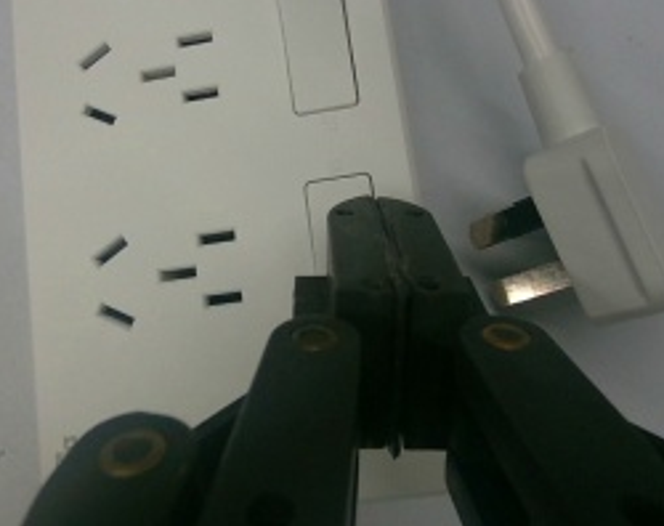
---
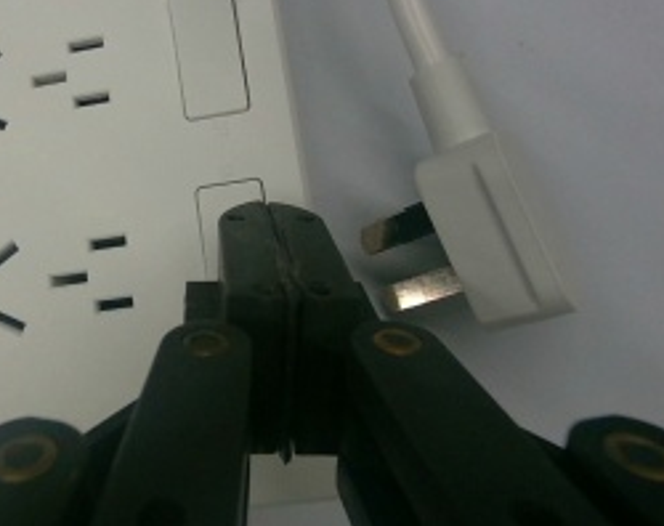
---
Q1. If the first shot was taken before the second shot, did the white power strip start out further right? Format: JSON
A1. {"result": "yes"}

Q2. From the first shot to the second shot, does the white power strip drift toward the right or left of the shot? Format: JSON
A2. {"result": "left"}

